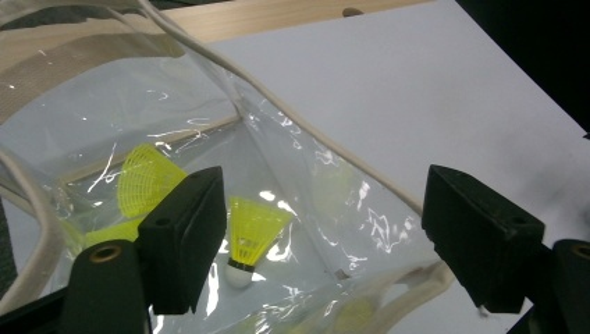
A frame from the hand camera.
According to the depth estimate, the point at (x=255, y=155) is 36.3 centimeters from the camera.
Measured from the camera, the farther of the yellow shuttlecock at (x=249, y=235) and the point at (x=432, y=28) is the point at (x=432, y=28).
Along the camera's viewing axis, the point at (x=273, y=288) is 30.2 centimeters out.
